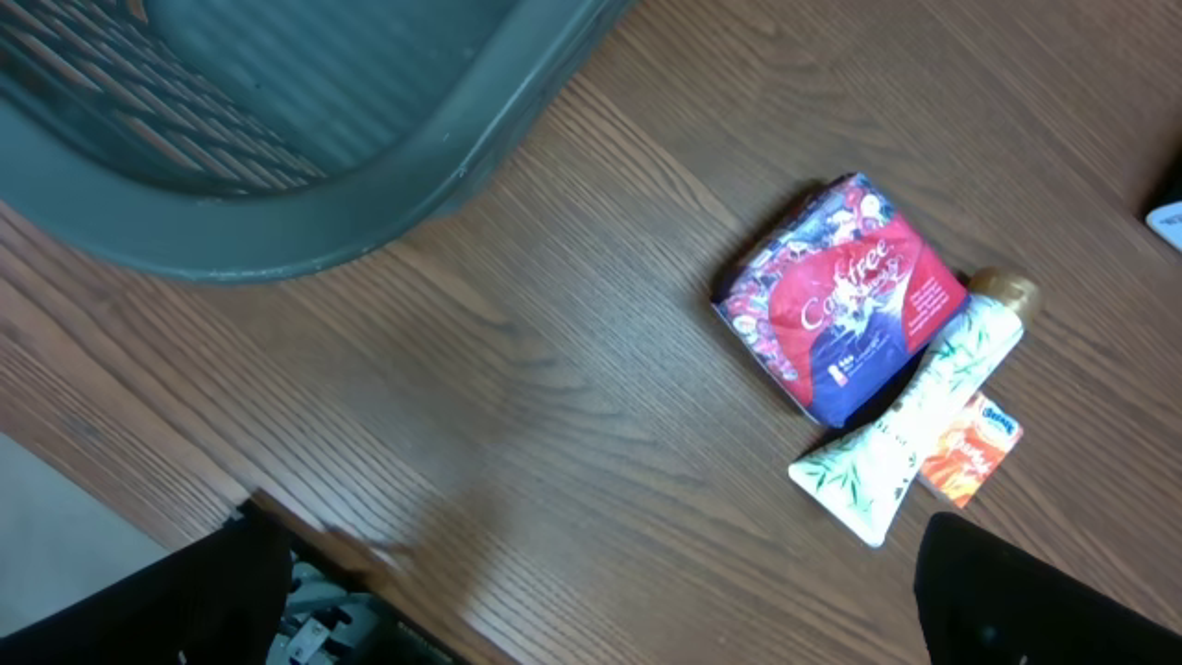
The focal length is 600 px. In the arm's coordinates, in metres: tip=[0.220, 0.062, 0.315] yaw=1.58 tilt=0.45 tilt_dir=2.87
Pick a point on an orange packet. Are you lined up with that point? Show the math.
Orange packet: pixel (979, 440)
Spot straight below the gripper: (530, 369)
Offset right in the image ≈ 0.318 m
Offset up in the image ≈ -0.049 m
Image right, in the arm's axes = (cos(yaw), sin(yaw)) = (cos(1.58), sin(1.58)) = (-0.009, 1.000)
Image up, in the arm's axes = (-sin(yaw), cos(yaw)) = (-1.000, -0.009)
Move = offset right · image right + offset up · image up = 0.318 · (-0.009, 1.000) + (-0.049) · (-1.000, -0.009) = (0.046, 0.318) m
Goal = tip + move = (0.220, 0.062) + (0.046, 0.318) = (0.266, 0.380) m
Length of the move = √(0.046² + 0.318²) = 0.321 m
Lined up (within 0.02 m)? 0.321 ≥ 0.02, so no
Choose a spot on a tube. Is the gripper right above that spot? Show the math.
Tube: pixel (856, 473)
Spot straight below the gripper: (530, 369)
Offset right in the image ≈ 0.217 m
Offset up in the image ≈ -0.067 m
Image right, in the arm's axes = (cos(yaw), sin(yaw)) = (cos(1.58), sin(1.58)) = (-0.009, 1.000)
Image up, in the arm's axes = (-sin(yaw), cos(yaw)) = (-1.000, -0.009)
Move = offset right · image right + offset up · image up = 0.217 · (-0.009, 1.000) + (-0.067) · (-1.000, -0.009) = (0.065, 0.218) m
Goal = tip + move = (0.220, 0.062) + (0.065, 0.218) = (0.285, 0.280) m
Length of the move = √(0.065² + 0.218²) = 0.227 m
Lined up (within 0.02 m)? 0.227 ≥ 0.02, so no
